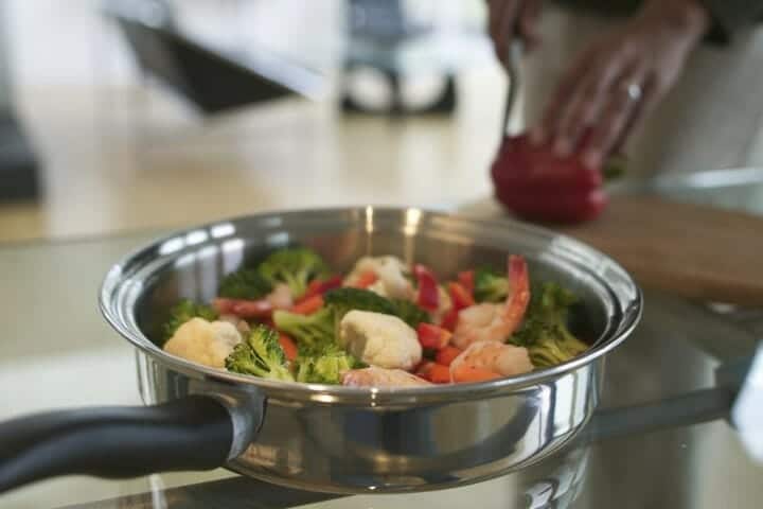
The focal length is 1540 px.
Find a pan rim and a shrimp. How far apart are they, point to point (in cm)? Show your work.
Pan rim: at (370, 396), depth ≈ 70.9 cm
Shrimp: at (496, 313), depth ≈ 87.6 cm
Gap in the image plane ≈ 7.7 cm
Depth gap = 87.6 − 70.9 = 16.7 cm
Distance = √(gap in the image plane² + depth gap²) = √(7.7² + 16.7²) = 18.4 cm
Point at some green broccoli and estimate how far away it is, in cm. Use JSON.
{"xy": [548, 327], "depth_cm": 84.9}
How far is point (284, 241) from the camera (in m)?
0.978
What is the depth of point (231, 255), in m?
0.947
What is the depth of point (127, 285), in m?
0.851
